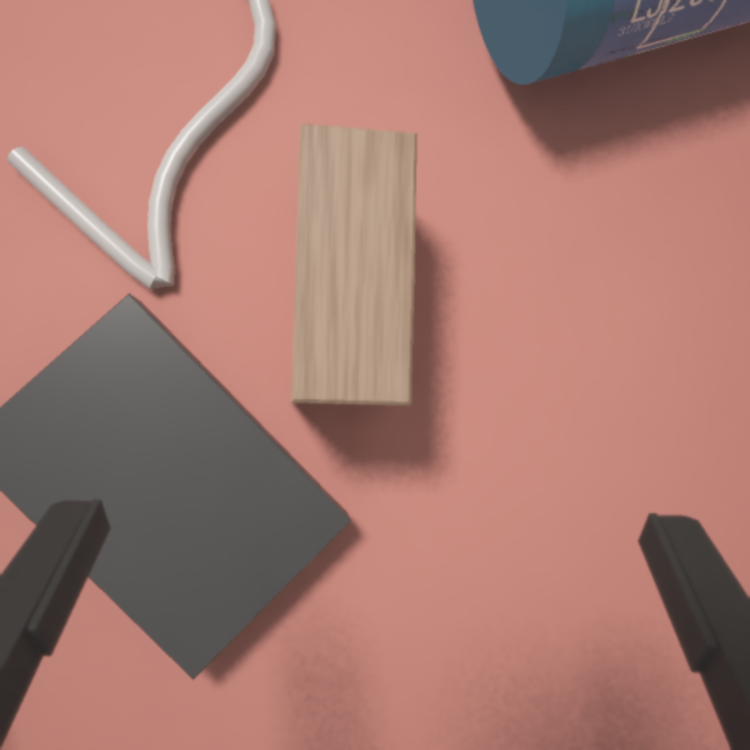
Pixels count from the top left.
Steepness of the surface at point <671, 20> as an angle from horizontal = 75°
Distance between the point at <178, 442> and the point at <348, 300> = 6.7cm
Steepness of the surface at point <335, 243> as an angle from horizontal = 0°
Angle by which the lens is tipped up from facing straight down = 8°
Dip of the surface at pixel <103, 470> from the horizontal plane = 0°
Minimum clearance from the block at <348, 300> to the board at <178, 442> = 1.1cm
